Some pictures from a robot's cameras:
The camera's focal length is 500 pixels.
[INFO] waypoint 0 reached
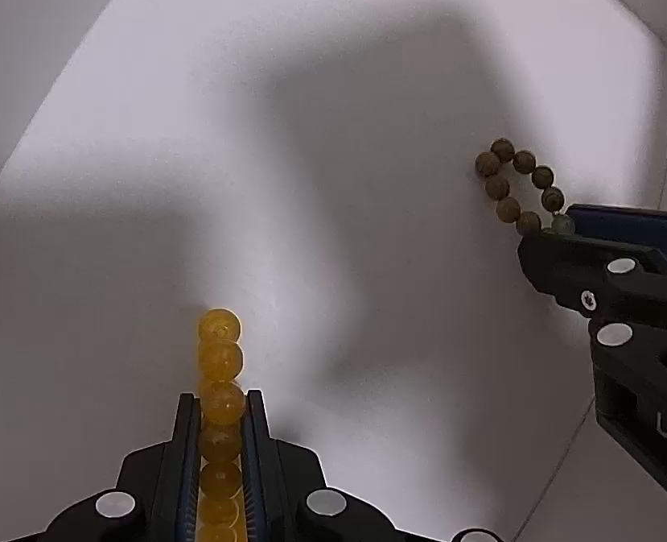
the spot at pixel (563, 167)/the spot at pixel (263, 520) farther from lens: The spot at pixel (563, 167)
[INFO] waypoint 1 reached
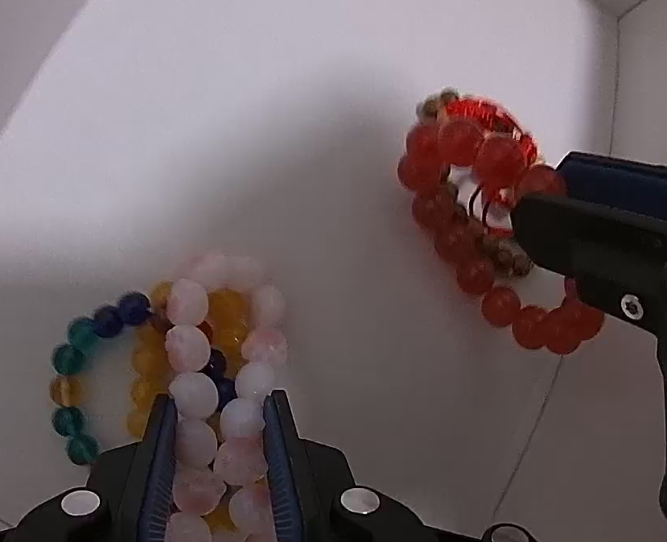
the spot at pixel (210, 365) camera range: 5 inches
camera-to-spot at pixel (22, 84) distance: 5 inches
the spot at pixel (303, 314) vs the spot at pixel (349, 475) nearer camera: The spot at pixel (349, 475)
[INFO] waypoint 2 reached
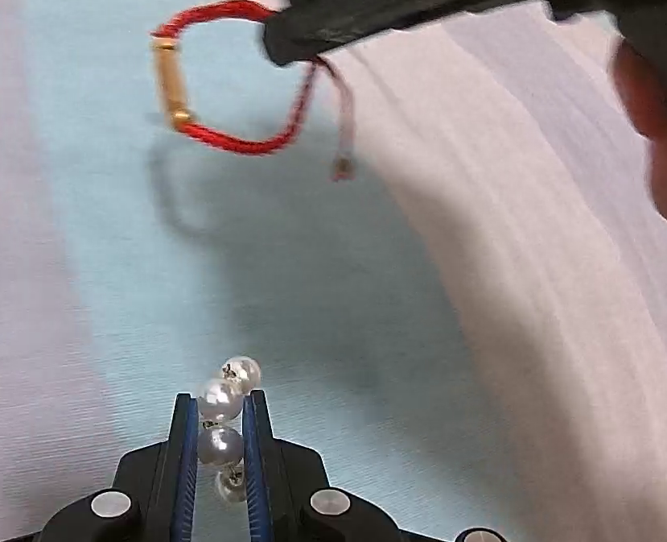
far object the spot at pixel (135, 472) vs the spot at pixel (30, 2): The spot at pixel (30, 2)
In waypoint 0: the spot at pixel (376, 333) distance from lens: 6 inches
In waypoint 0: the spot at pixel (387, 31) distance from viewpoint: 6 inches
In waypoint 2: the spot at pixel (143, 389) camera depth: 6 inches
